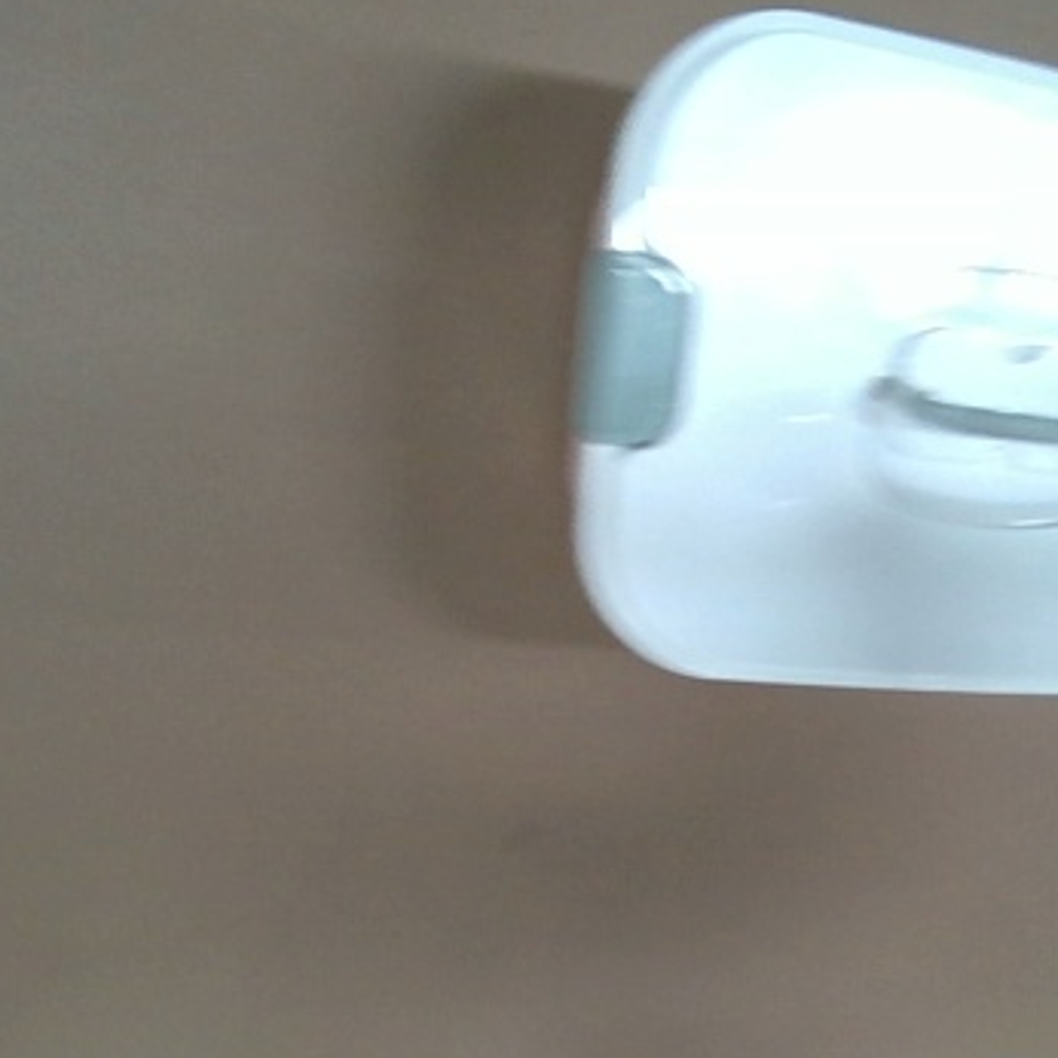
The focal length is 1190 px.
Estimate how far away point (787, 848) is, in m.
0.684
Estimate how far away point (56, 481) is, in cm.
50.9
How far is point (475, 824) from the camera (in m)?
0.620
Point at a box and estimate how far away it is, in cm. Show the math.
Position in the image: (729, 548)
Edge pixels: (924, 688), (1014, 59)
Span in pixels = √((1014 - 924)² + (688 - 59)²) = 635 px
Actual span ≈ 24.0 cm
Distance = focal length × actual span / span in pixels = 1190 × 24.0 / 635 = 45.0 cm
